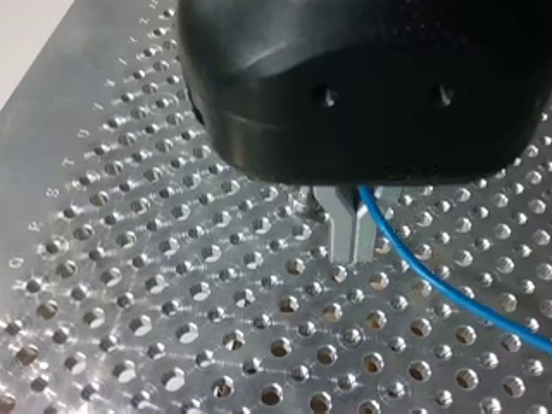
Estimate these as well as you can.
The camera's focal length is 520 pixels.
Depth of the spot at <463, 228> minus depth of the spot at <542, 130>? about -1.6 inches
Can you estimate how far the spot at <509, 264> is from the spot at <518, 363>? about 1.9 inches
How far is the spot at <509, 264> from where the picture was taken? about 9.7 inches
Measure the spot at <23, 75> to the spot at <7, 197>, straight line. about 3.7 inches
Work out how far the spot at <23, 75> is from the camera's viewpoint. about 12.7 inches
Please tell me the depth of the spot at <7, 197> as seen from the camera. about 10.4 inches
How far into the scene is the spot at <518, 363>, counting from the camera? about 8.7 inches
